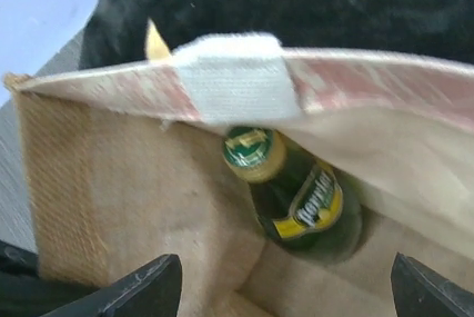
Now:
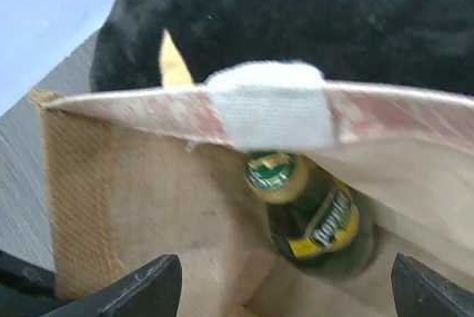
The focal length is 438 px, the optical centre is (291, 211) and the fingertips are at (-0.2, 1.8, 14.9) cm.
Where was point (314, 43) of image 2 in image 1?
[297, 27]
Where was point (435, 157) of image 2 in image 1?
[403, 126]
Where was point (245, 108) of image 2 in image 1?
[210, 81]
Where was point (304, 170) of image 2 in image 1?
[281, 148]
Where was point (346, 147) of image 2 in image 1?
[313, 118]
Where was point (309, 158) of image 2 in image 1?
[283, 134]
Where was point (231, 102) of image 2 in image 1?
[196, 76]
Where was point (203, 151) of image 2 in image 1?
[184, 135]
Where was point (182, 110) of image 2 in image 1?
[150, 87]
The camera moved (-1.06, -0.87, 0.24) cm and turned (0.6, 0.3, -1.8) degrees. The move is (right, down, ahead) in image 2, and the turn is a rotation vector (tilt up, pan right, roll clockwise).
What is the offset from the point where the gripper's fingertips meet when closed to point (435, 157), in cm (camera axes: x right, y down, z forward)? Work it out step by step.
In image 1: (403, 126)
Lens distortion: small
Without the rotation = (403, 126) rotated by (-0.6, -0.3, 1.8) degrees = (403, 134)
Parallax in x = 403 - 435 = -32 px
Pixels from centre = 403 - 291 = 112 px
Depth = (focal length · move right - pixels from centre · move ahead) / parallax = (438 · (-1.06) - 112 · 0.24) / (-32) = (-464.28 - 26.88) / (-32) = -491.16 / (-32) = 15.3 cm
Right of the camera = (x - centre x) · depth / focal length = (435 - 291) · 15.3 / 438 = 5.0 cm
Down from the camera = (y - centre y) · depth / focal length = (157 - 211) · 15.3 / 438 = -1.9 cm
Offset = (right, down, depth) - fingertips = (5.0, -1.9, 15.3) - (-0.2, 1.8, 14.9) = (5.2, -3.7, 0.4) cm
Between the fingers? no
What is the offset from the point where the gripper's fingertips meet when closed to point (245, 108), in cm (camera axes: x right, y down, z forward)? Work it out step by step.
In image 1: (210, 81)
Lens distortion: small
Without the rotation = (210, 81) rotated by (-0.6, -0.3, 1.8) degrees = (212, 83)
Parallax in x = 212 - 245 = -33 px
Pixels from centre = 212 - 291 = -79 px
Depth = (focal length · move right - pixels from centre · move ahead) / parallax = (438 · (-1.06) - (-79) · 0.24) / (-33) = (-464.28 - (-18.96)) / (-33) = -445.32 / (-33) = 13.5 cm
Right of the camera = (x - centre x) · depth / focal length = (245 - 291) · 13.5 / 438 = -1.4 cm
Down from the camera = (y - centre y) · depth / focal length = (108 - 211) · 13.5 / 438 = -3.2 cm
Offset = (right, down, depth) - fingertips = (-1.4, -3.2, 13.5) - (-0.2, 1.8, 14.9) = (-1.2, -5.0, -1.4) cm
Between the fingers? no
